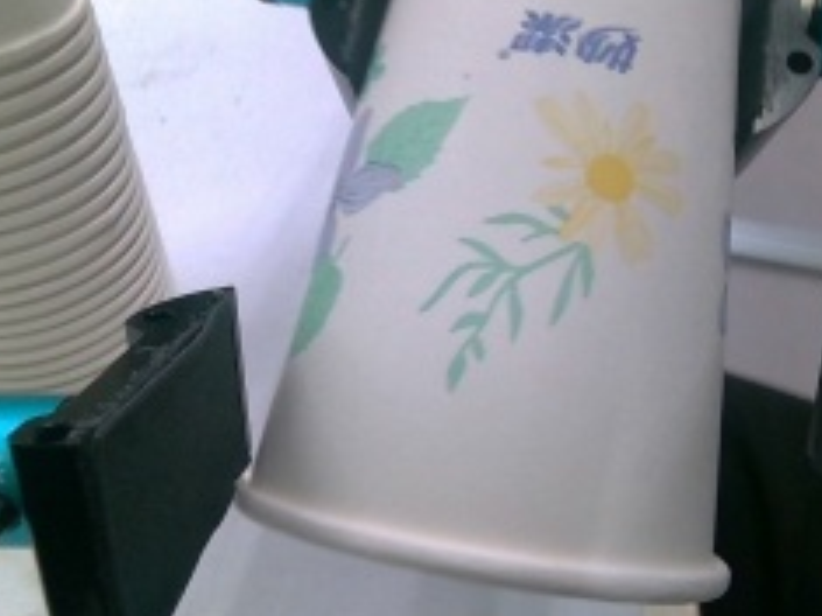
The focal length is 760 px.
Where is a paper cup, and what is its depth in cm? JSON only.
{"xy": [491, 449], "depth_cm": 8.4}
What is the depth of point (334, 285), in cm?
9.6
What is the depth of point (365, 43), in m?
0.115
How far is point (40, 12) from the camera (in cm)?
16.4
